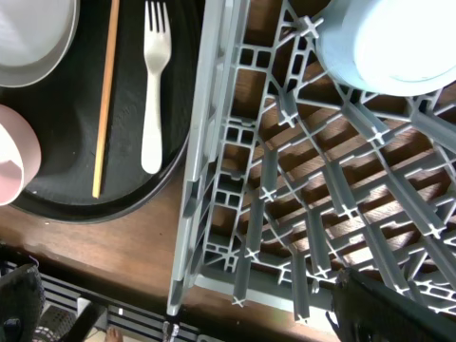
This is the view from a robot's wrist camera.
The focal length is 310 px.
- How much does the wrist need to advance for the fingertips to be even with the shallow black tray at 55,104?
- 26.0 cm
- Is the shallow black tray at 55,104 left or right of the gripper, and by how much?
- 14.5 cm left
